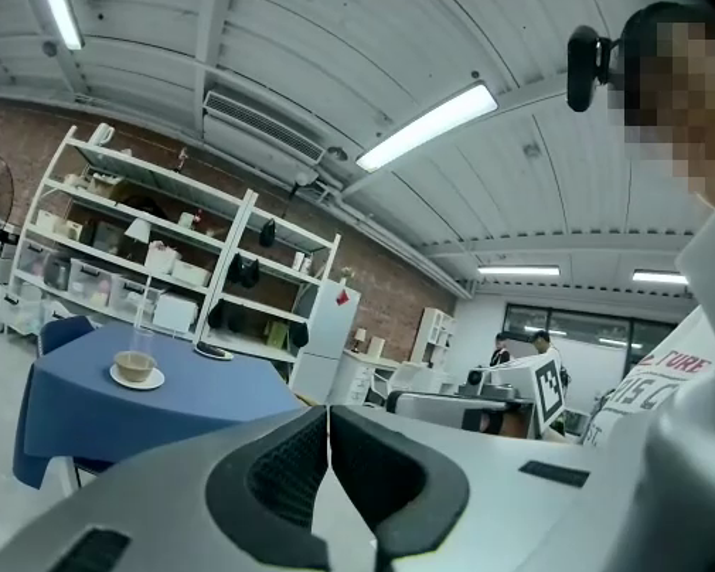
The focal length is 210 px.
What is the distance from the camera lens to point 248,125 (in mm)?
1566

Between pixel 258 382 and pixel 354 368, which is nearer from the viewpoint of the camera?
pixel 258 382

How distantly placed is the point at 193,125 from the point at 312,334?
2764 mm

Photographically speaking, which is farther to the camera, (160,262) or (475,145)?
(475,145)

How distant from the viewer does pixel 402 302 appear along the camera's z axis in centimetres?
379.4

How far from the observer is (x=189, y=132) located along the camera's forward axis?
1.656 m

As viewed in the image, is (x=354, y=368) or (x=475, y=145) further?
(x=354, y=368)

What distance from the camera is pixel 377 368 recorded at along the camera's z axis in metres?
3.019

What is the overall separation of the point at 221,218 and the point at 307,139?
1256 mm

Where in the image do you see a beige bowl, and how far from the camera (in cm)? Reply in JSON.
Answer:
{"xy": [133, 363], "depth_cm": 37.0}

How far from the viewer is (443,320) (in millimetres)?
4109

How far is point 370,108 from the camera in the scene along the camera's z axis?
1.573m

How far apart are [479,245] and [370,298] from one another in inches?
71.05

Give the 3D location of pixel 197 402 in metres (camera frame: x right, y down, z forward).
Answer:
(-0.411, 0.307, 0.416)

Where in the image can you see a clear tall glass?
[143,330]

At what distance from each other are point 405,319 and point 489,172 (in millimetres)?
2662

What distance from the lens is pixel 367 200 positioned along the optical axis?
9.695 ft

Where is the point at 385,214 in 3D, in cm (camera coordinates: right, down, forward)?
(44.0, -108.2, 320.3)

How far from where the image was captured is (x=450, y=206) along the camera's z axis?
2554 mm
